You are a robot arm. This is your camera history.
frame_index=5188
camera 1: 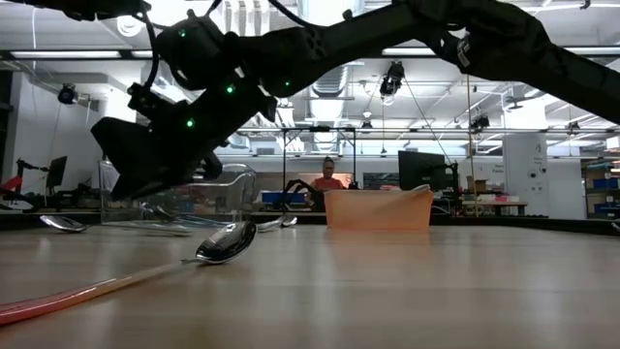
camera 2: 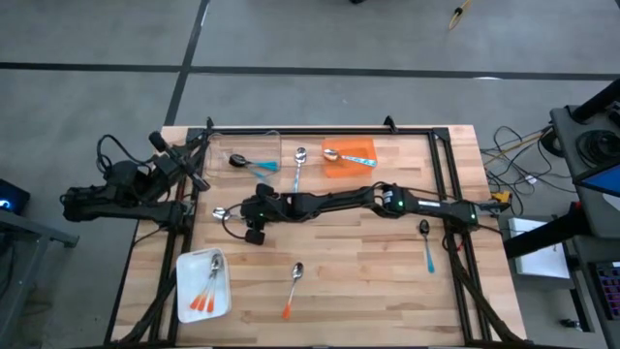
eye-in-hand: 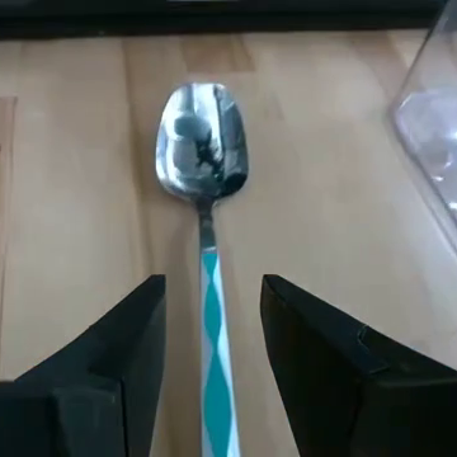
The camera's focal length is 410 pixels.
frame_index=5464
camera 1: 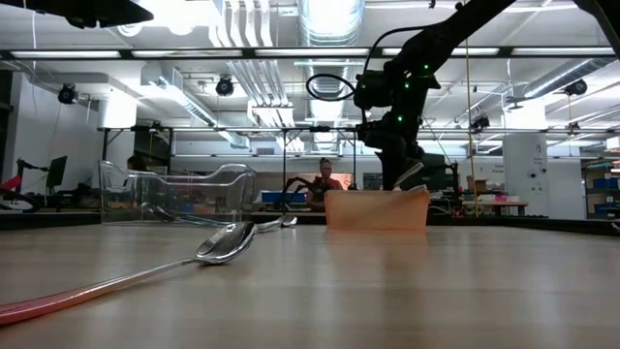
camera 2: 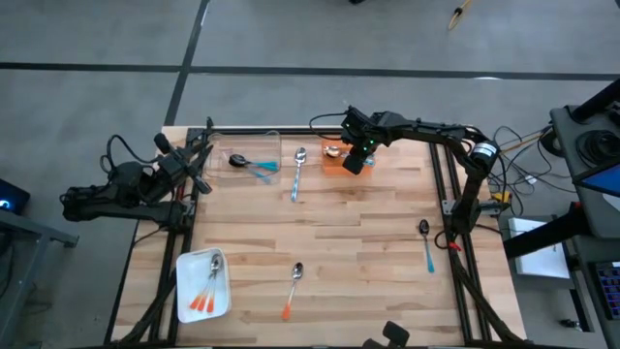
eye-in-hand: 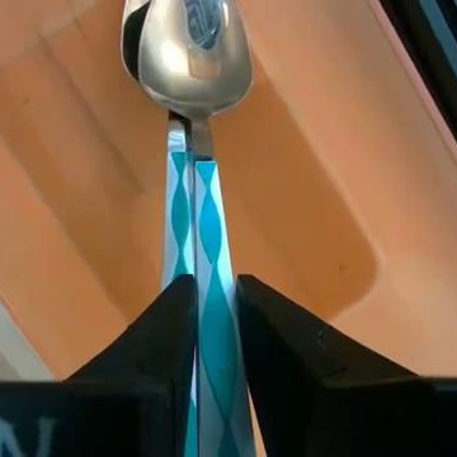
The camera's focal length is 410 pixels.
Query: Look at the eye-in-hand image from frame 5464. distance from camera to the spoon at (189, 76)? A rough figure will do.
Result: It's roughly 13 cm from the lens.
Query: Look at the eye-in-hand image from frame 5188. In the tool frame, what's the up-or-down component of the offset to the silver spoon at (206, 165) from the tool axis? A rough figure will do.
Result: Approximately 2 cm up.
